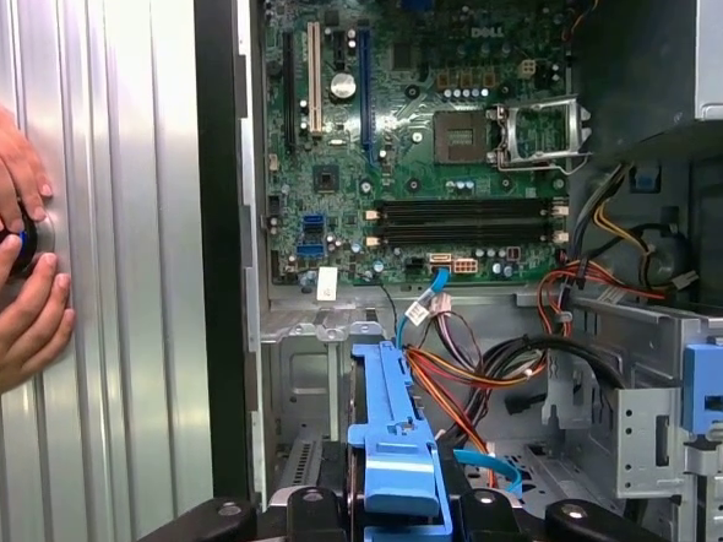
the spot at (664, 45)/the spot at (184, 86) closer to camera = The spot at (664, 45)
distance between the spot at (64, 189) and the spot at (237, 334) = 27.6 cm
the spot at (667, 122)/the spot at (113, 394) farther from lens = The spot at (113, 394)
